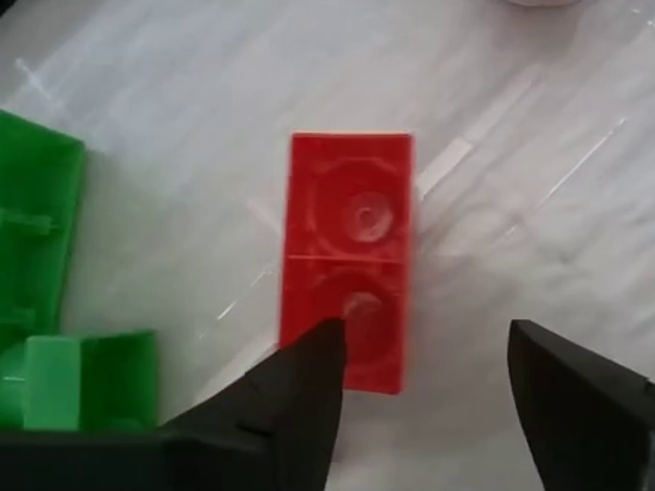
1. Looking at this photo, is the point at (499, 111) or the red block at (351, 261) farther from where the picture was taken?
Of the point at (499, 111) and the red block at (351, 261), the more distant from the viewpoint is the point at (499, 111).
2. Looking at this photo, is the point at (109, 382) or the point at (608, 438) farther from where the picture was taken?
Of the point at (109, 382) and the point at (608, 438), the more distant from the viewpoint is the point at (109, 382).
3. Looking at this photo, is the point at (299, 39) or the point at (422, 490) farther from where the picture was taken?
Of the point at (299, 39) and the point at (422, 490), the more distant from the viewpoint is the point at (299, 39).
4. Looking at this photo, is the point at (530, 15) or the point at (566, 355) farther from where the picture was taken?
Of the point at (530, 15) and the point at (566, 355), the more distant from the viewpoint is the point at (530, 15).
